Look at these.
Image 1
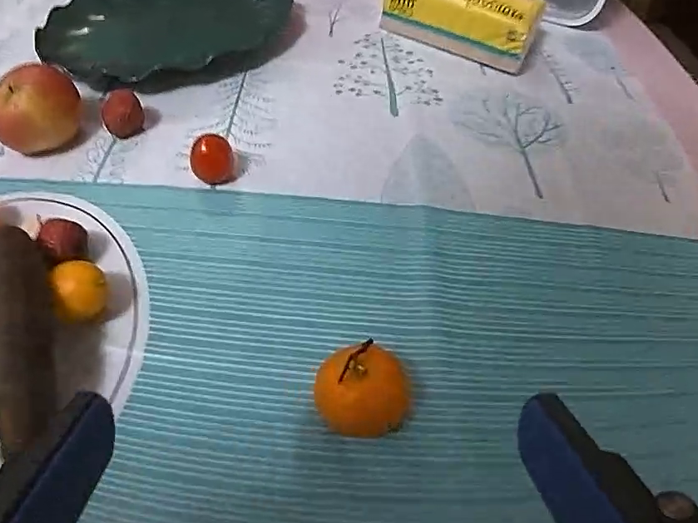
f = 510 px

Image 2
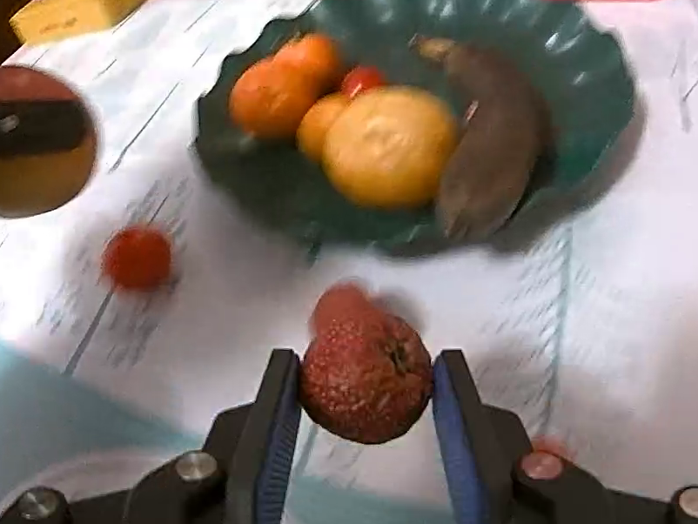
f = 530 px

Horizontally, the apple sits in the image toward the left.
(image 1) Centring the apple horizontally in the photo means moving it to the right.
